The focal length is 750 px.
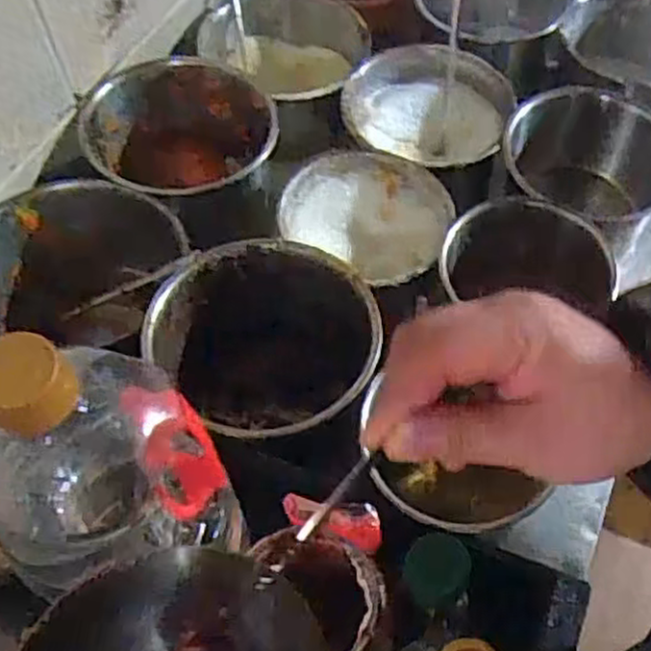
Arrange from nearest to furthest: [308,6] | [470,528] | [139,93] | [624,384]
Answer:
[624,384] < [470,528] < [139,93] < [308,6]

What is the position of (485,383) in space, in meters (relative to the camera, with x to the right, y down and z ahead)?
(0.063, 0.023, 0.287)

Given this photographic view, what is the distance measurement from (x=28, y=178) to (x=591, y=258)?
505mm

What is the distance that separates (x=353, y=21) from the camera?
0.779 m

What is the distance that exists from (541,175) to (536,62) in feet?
0.638

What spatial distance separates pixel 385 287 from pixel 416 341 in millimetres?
275

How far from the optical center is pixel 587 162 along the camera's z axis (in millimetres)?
726

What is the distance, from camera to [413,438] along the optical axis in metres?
0.288

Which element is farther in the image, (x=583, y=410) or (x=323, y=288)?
(x=323, y=288)

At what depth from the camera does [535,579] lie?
440 millimetres

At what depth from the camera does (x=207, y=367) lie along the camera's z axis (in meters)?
0.599

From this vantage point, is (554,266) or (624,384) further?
(554,266)

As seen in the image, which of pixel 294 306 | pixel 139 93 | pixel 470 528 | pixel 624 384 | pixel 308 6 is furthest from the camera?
pixel 308 6

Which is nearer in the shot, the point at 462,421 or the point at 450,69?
the point at 462,421

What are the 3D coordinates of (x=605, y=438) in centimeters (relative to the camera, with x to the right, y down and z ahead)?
(11.1, 4.5, 28.5)

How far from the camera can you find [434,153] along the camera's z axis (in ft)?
2.363

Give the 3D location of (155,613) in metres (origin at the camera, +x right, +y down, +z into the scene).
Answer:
(-0.075, 0.129, 0.338)

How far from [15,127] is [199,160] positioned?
17.3cm

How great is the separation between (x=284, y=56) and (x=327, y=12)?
0.205 ft

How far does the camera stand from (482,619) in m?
0.434

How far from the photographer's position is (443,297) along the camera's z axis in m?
0.551

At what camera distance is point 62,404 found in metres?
0.304

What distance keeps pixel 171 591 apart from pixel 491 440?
16.4cm
